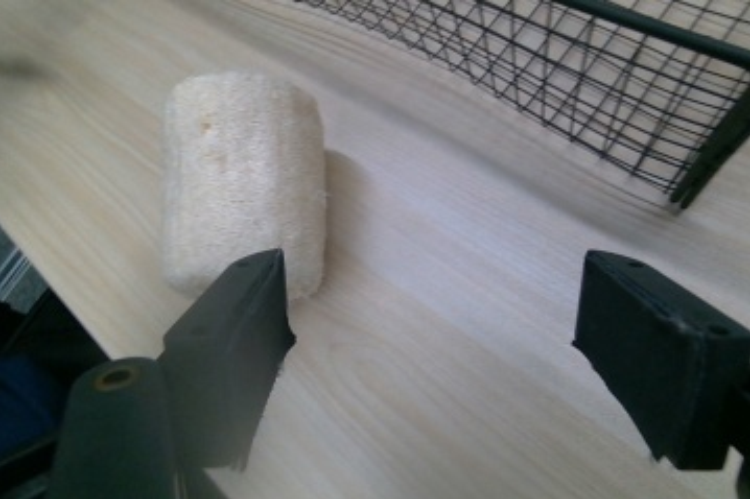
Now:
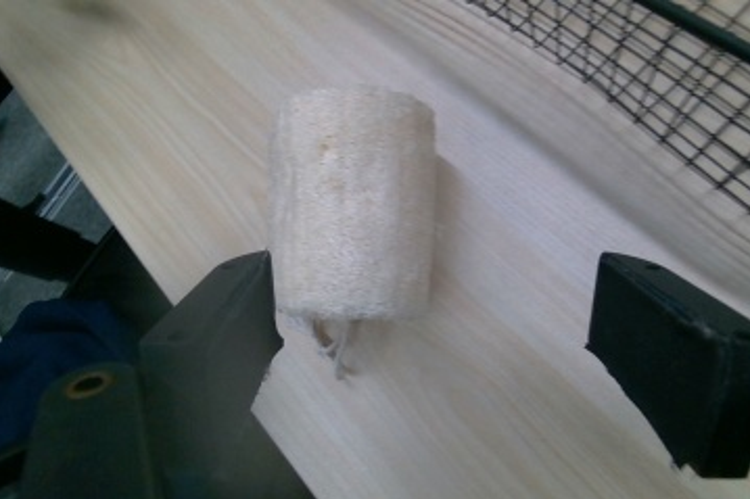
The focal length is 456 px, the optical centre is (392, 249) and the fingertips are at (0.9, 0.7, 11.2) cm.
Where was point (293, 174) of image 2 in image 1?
[179, 154]
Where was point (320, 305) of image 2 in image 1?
[205, 268]
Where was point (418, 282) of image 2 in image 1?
[303, 242]
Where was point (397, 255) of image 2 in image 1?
[278, 215]
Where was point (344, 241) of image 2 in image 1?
[225, 205]
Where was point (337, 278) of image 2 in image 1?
[219, 239]
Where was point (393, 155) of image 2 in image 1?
[271, 129]
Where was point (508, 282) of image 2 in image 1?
[404, 252]
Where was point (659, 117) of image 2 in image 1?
[521, 88]
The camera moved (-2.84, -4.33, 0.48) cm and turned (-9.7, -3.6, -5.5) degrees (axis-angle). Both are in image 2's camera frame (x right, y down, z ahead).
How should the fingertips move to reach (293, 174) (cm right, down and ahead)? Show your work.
In image 1: (179, 154)
Lens distortion: small
Corrected for the turn = (179, 154) rotated by (9.7, 3.6, 5.5) degrees = (216, 54)
Disparity in y = 54 − 174 = -120 px
Pixels from centre = 54 − 249 = -195 px
Depth = (focal length × move down − pixels from centre × move ahead) / disparity = (456 × (-4.33) − (-195) × 0.48) / (-120) = (-1974.48 − (-93.6)) / (-120) = -1880.88 / (-120) = 15.7 cm
Right of the camera = (x − centre x) × depth / focal length = (293 − 392) × 15.7 / 456 = -3.4 cm
Down from the camera = (y − centre y) × depth / focal length = (174 − 249) × 15.7 / 456 = -2.6 cm
Offset = (right, down, depth) − fingertips = (-3.4, -2.6, 15.7) − (0.9, 0.7, 11.2) = (-4.3, -3.3, 4.5) cm
Between the fingers? no
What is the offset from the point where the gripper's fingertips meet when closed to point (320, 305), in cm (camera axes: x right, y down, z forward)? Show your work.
In image 1: (205, 268)
Lens distortion: small
Corrected for the turn = (205, 268) rotated by (9.7, 3.6, 5.5) degrees = (239, 175)
Disparity in y = 175 − 305 = -130 px
Pixels from centre = 175 − 249 = -74 px
Depth = (focal length × move down − pixels from centre × move ahead) / disparity = (456 × (-4.33) − (-74) × 0.48) / (-130) = (-1974.48 − (-35.52)) / (-130) = -1938.96 / (-130) = 14.9 cm
Right of the camera = (x − centre x) × depth / focal length = (320 − 392) × 14.9 / 456 = -2.4 cm
Down from the camera = (y − centre y) × depth / focal length = (305 − 249) × 14.9 / 456 = 1.8 cm
Offset = (right, down, depth) − fingertips = (-2.4, 1.8, 14.9) − (0.9, 0.7, 11.2) = (-3.3, 1.1, 3.7) cm
Between the fingers? no
